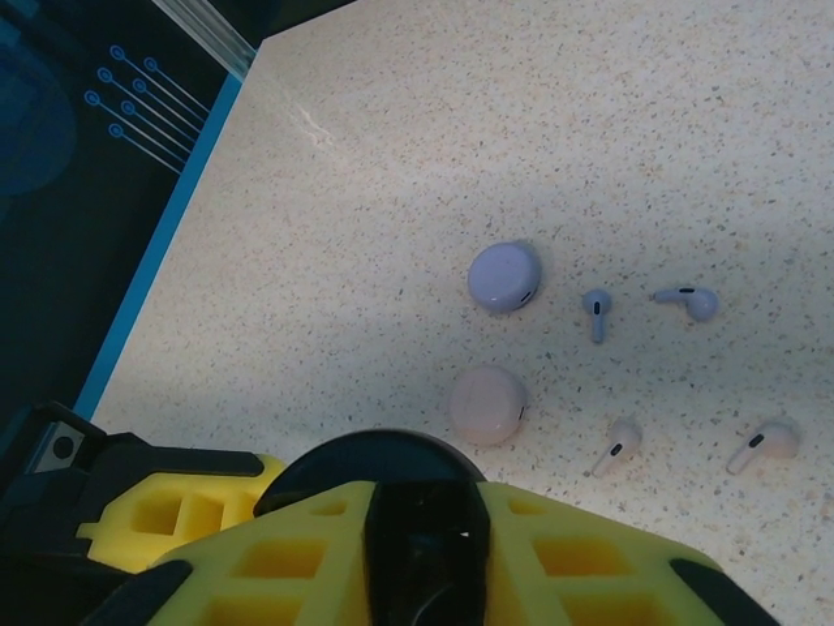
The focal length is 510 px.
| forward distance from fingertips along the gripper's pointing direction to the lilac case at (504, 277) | 9.7 in |
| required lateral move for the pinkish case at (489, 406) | Right |
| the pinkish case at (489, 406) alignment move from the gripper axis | Right 1.6 in and down 4.3 in |
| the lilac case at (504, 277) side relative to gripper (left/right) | Right |
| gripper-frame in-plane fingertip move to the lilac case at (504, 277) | Right 2.1 in and down 2.1 in |
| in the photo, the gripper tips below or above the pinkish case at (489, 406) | Below |
